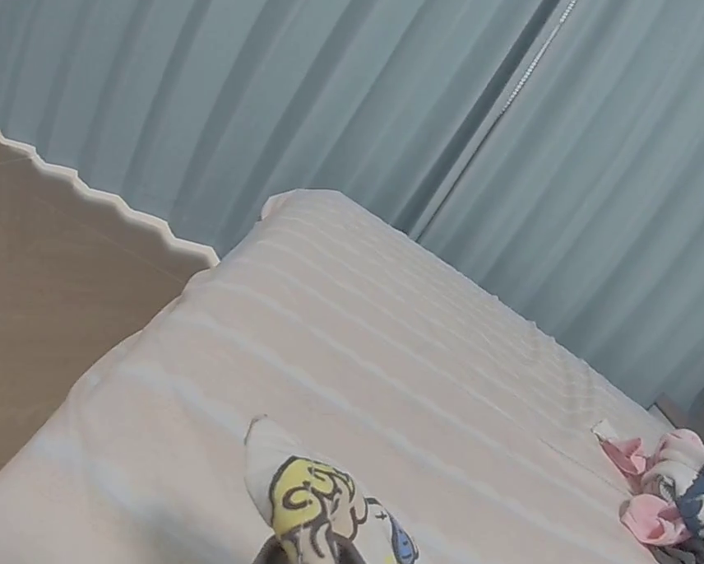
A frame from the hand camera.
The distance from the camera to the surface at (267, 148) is 1243 mm.
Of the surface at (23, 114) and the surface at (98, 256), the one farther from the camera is the surface at (23, 114).
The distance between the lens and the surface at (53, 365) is 653 mm.
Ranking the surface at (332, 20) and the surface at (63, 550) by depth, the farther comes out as the surface at (332, 20).
